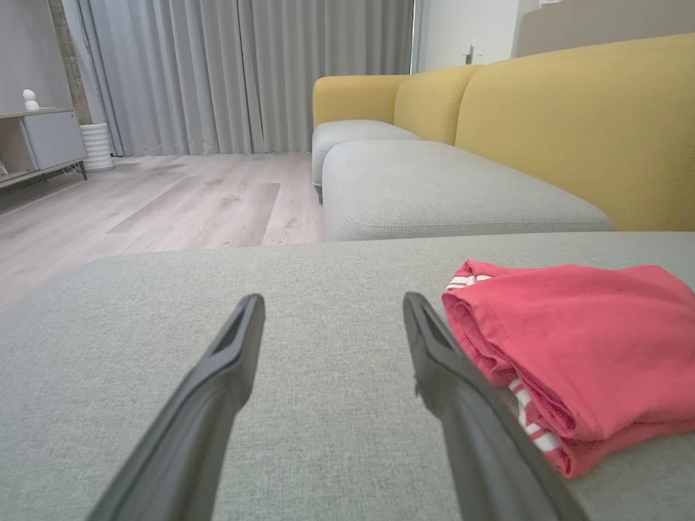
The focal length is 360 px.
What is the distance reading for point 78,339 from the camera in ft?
0.91

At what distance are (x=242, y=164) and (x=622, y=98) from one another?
2.68 m

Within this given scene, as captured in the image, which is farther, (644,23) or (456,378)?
(644,23)

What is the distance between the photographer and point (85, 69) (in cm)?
304.7

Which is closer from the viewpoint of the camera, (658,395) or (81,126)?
(658,395)

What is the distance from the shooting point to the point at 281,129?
3.50 meters

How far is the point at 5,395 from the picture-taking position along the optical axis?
22.5 centimetres

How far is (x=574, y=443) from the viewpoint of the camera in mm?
181

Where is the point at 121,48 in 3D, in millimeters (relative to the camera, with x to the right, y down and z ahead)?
(-2026, -1905, 3078)

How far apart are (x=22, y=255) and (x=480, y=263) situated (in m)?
1.72

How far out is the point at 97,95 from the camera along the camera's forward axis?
10.461 ft

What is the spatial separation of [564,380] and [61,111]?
304.3 centimetres

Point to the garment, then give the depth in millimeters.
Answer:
(592, 355), 215 millimeters

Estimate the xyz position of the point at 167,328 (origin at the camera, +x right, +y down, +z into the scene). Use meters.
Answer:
(-0.151, 0.057, 0.287)

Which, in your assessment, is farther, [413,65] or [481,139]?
[413,65]

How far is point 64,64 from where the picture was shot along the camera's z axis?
2541 mm

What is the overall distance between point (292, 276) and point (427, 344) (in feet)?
0.96

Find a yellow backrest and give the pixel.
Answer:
[629,123]

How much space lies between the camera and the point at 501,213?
0.69 meters
